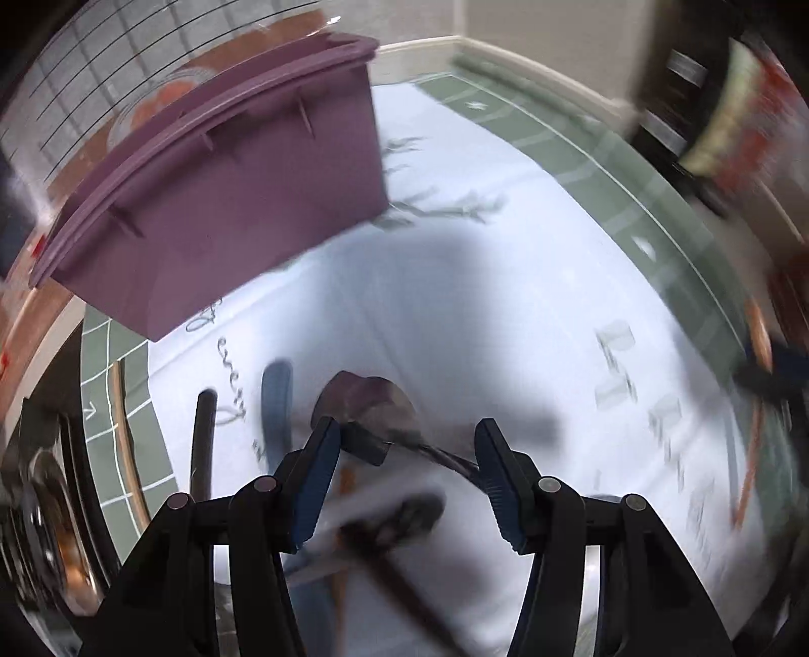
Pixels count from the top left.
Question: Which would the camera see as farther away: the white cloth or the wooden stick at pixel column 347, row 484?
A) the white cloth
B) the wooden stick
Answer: A) the white cloth

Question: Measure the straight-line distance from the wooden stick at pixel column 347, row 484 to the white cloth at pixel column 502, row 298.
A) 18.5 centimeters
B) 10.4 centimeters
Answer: B) 10.4 centimeters

